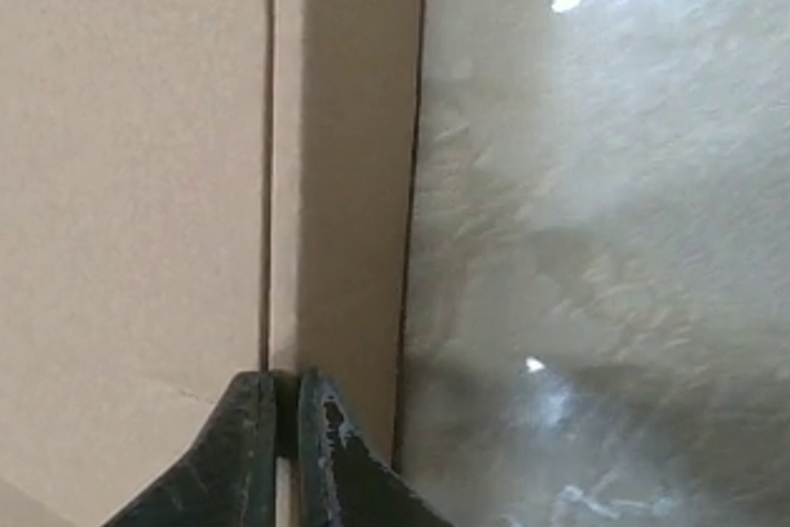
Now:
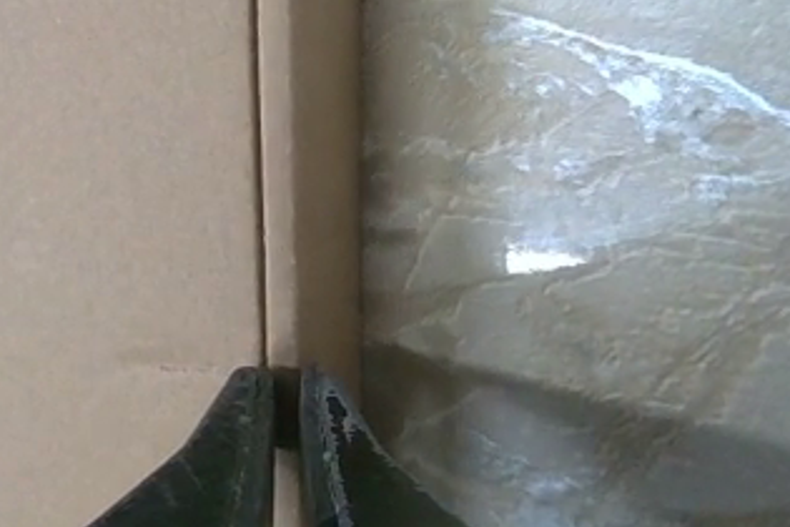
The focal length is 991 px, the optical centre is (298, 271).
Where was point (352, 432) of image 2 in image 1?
on the gripper
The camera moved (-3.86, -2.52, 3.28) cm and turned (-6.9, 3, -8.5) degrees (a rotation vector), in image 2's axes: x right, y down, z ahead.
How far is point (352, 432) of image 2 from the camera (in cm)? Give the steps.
Match in image 1: it moves with the camera, so can't triangulate
Depth by eye ≈ 11.4 cm
